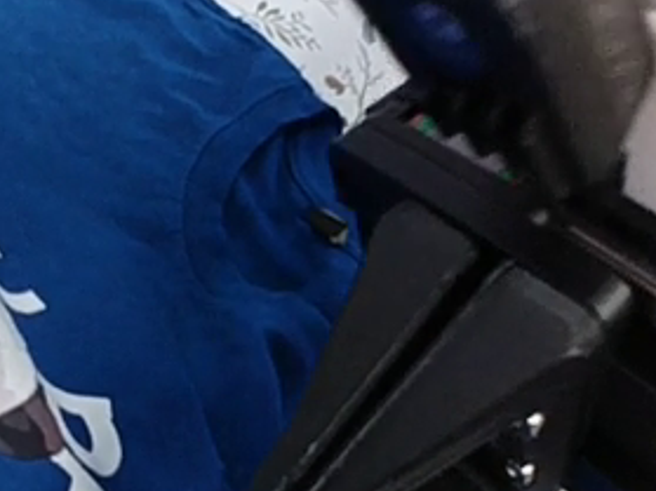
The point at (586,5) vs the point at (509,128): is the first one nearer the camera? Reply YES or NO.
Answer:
YES
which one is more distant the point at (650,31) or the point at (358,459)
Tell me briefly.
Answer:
The point at (358,459) sits farther back.
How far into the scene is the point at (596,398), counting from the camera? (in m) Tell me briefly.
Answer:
I'd say 0.15 m.
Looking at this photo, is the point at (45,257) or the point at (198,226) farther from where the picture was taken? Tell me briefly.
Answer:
The point at (198,226) is the farther one.
